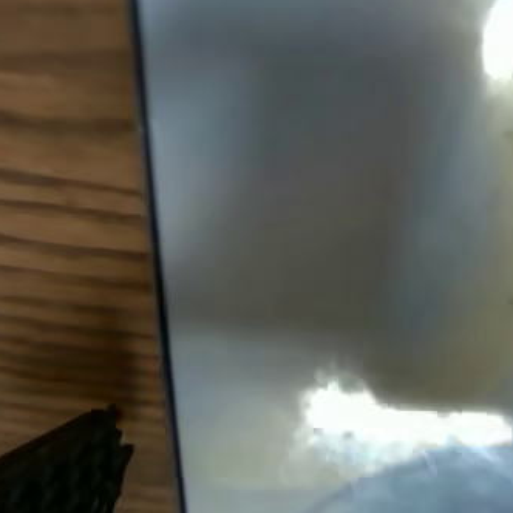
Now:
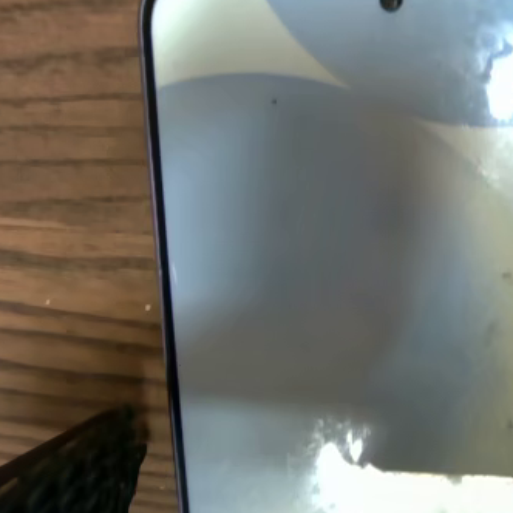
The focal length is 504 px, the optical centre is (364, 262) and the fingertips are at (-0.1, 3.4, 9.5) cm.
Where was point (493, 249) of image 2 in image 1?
[496, 104]
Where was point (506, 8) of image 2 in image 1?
out of view
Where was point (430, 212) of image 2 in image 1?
[432, 64]
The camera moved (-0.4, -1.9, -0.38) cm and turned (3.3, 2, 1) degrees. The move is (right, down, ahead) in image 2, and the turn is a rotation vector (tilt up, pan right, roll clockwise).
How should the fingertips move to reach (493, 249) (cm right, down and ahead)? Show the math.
Same point in image 1: (496, 104)
Lens distortion: small
Without the rotation = (496, 104) rotated by (-3.3, -2, -1) degrees = (473, 134)
Shift in y = 134 - 249 = -115 px
Pixels from centre = 134 - 262 = -128 px
Depth = (focal length × move down - pixels from centre × move ahead) / shift = (504 × (-1.9) - (-128) × (-0.38)) / (-115) = (-957.6 - 48.64) / (-115) = -1006.24 / (-115) = 8.7 cm
Right of the camera = (x - centre x) × depth / focal length = (493 - 364) × 8.7 / 504 = 2.2 cm
Down from the camera = (y - centre y) × depth / focal length = (249 - 262) × 8.7 / 504 = -0.2 cm
From the fingertips = (right, down, depth) - fingertips = (2.2, -0.2, 8.7) - (-0.1, 3.4, 9.5) = (2.3, -3.6, -0.8) cm
Between the fingers? no
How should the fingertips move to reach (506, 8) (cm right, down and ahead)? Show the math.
Same point in image 1: out of view, so can't triangulate
Depth by eye ≈ 7.9 cm
Right of the camera = (x - centre x) × depth / focal length = (506 - 364) × 7.9 / 504 = 2.2 cm
Down from the camera = (y - centre y) × depth / focal length = (8 - 262) × 7.9 / 504 = -4.0 cm
From the fingertips = (right, down, depth) - fingertips = (2.2, -4.0, 7.9) - (-0.1, 3.4, 9.5) = (2.3, -7.4, -1.6) cm
Between the fingers? no
